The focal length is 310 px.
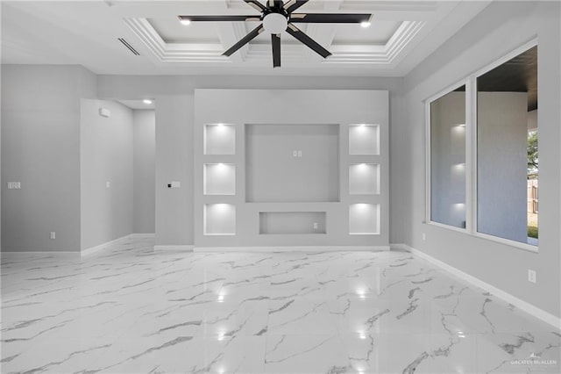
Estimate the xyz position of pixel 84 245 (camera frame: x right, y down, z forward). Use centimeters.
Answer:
(-353, 105, 554)

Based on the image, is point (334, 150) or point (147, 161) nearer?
point (334, 150)

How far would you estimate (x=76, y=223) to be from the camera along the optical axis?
5414 millimetres

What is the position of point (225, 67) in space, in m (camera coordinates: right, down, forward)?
(-0.96, -2.10, 5.41)

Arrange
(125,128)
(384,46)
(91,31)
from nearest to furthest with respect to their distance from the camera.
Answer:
(91,31) → (384,46) → (125,128)

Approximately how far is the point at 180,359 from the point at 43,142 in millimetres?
5113

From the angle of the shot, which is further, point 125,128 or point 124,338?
point 125,128

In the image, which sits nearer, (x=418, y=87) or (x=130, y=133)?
(x=418, y=87)

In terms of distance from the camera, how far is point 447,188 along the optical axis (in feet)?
15.0

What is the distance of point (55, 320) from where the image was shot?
2818mm

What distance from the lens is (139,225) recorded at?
7.47 m

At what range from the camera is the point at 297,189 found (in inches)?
235

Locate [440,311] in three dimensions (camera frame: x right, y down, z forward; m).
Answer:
(1.54, 1.20, 2.97)

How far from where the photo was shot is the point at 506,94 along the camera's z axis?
3416 millimetres

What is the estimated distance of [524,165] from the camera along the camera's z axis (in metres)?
3.13

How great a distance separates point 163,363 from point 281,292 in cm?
162

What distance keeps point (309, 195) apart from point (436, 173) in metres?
2.24

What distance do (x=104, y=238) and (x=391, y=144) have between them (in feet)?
19.7

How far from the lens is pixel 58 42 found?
4566 mm

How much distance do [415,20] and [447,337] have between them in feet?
11.7

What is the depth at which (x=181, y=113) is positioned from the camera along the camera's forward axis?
5863 millimetres

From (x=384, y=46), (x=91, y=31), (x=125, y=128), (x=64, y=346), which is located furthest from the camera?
(x=125, y=128)

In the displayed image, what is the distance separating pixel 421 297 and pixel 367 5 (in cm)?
336
